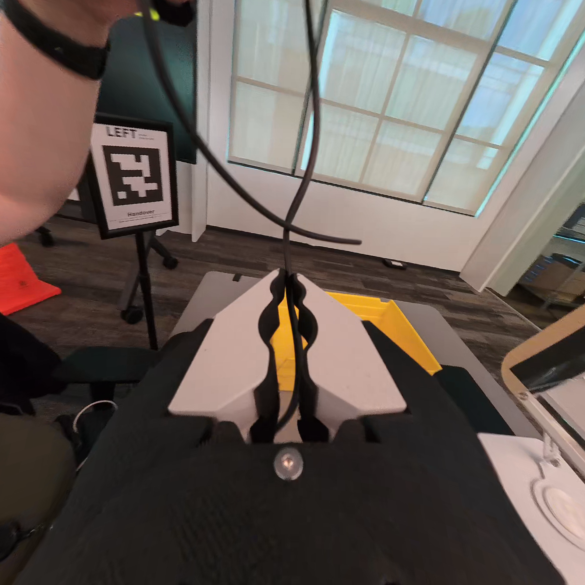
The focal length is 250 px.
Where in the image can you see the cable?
[306,177]

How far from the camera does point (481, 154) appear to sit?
263.2cm

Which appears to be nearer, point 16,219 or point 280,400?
point 16,219

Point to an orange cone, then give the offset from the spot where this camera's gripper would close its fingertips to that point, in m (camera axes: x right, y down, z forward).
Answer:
(19,278), offset (-1.547, -0.065, 1.237)

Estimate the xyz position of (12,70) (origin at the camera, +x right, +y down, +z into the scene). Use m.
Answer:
(-0.223, -0.177, 0.195)

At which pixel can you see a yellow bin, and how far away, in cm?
[398, 332], 55.4 cm

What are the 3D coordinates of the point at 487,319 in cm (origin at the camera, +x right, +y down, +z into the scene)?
(193.7, 27.0, 243.2)

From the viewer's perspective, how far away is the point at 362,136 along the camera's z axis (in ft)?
8.276

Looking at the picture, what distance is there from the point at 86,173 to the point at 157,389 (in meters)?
0.782

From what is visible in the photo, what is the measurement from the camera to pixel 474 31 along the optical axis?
2.130 meters

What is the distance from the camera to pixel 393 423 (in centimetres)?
6.1

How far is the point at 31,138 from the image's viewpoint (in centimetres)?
23.6

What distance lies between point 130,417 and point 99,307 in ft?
6.152

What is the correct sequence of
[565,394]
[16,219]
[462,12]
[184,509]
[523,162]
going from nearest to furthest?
1. [184,509]
2. [16,219]
3. [565,394]
4. [462,12]
5. [523,162]

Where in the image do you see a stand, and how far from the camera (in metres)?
(132,177), 0.691 metres

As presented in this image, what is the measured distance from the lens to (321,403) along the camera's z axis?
0.070m

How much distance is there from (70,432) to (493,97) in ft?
12.172

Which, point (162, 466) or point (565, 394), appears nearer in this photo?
point (162, 466)

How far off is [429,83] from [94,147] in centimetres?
295.3

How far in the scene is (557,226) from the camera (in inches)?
102.29

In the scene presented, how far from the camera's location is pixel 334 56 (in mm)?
2203
